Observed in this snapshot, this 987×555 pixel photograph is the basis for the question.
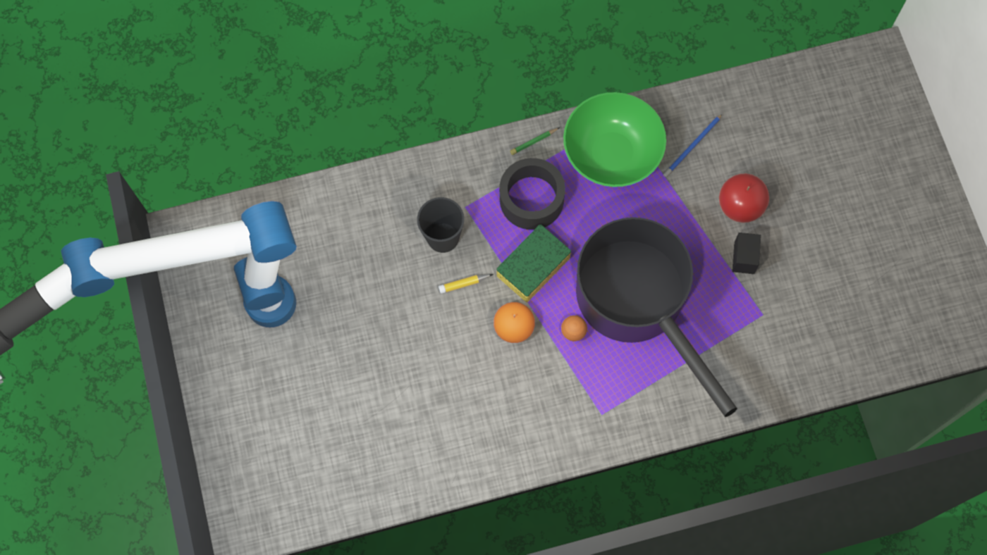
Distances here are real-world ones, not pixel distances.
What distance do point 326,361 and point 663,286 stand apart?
0.526 metres

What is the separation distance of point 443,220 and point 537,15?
127.1 centimetres

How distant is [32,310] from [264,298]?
31.7cm

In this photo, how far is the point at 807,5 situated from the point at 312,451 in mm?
1834

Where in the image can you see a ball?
(574, 328)

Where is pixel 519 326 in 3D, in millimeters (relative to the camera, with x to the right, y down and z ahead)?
(38, 73, 2053)

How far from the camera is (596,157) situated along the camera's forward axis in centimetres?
218.8

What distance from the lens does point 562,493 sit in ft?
9.632

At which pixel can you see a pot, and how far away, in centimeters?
[641,290], 211.9 centimeters

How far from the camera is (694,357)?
1978 millimetres

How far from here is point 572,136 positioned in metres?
2.172

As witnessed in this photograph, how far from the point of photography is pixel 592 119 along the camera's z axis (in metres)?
2.193

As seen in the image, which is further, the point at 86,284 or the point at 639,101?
the point at 639,101

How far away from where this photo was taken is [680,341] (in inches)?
78.38

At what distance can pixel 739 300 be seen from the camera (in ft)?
6.942

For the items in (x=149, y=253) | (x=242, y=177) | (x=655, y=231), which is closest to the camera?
(x=149, y=253)

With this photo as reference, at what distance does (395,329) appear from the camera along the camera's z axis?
211.0 centimetres

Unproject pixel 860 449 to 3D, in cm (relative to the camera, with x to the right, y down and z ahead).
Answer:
(78.3, 36.6, 295.7)

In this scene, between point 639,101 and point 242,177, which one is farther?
point 242,177
